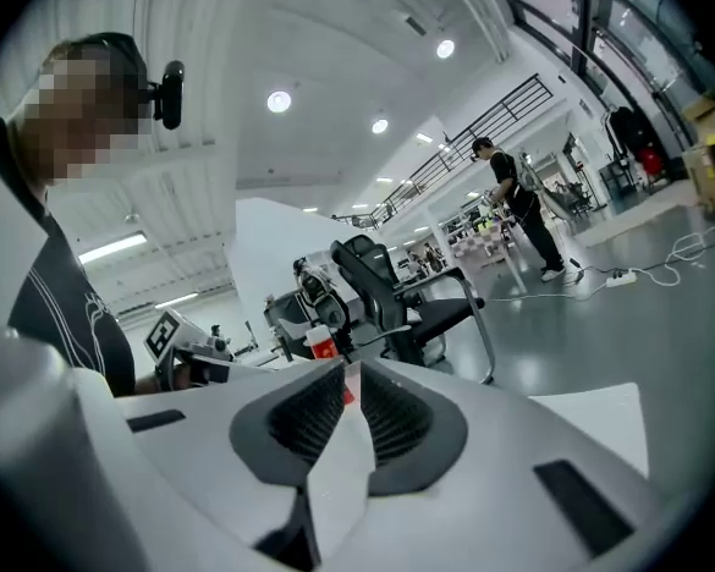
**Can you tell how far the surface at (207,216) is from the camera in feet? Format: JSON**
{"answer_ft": 7.0}

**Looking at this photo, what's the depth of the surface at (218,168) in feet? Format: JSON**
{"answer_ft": 4.4}

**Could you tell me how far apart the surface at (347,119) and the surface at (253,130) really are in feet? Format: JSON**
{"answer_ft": 8.9}

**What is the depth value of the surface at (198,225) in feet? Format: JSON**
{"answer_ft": 7.2}

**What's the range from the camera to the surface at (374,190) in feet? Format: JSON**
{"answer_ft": 24.5}

